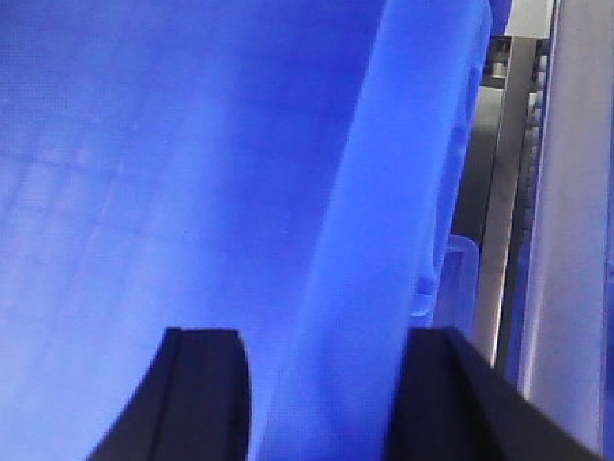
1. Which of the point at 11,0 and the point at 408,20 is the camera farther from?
the point at 11,0
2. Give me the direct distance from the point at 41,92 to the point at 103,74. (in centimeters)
3.0 centimetres
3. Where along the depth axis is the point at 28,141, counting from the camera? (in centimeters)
30.5 centimetres
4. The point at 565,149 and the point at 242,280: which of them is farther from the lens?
the point at 565,149
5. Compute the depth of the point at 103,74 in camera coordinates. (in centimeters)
31.2 centimetres
